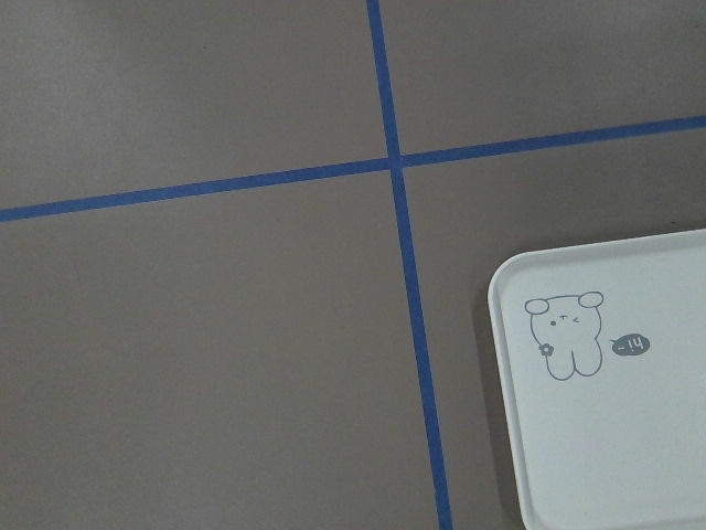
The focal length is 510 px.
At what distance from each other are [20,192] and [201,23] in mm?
205

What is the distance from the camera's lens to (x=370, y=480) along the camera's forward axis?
15.26 inches

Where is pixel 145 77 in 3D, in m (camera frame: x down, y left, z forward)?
(-0.158, 0.174, 0.427)

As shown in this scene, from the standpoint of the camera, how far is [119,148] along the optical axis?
42.1cm

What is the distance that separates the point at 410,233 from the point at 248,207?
13.2 centimetres

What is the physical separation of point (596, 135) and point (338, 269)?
0.232m

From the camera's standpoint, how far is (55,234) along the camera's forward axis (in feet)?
1.365

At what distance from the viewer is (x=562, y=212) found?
0.404m

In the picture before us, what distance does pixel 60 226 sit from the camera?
1.367 ft

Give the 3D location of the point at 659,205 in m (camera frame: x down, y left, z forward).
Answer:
(-0.049, -0.240, 0.402)

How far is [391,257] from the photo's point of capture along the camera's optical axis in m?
0.405

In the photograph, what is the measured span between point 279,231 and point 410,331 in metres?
0.131

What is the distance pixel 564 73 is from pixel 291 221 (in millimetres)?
251

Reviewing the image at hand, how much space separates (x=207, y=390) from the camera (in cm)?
39.9

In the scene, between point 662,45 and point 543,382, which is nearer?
point 543,382

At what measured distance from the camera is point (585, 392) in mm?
387

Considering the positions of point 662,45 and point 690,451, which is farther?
point 662,45

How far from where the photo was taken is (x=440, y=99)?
417 millimetres

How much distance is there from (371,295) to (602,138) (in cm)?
22.3

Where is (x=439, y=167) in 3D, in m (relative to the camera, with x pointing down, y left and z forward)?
(-0.081, -0.069, 0.411)
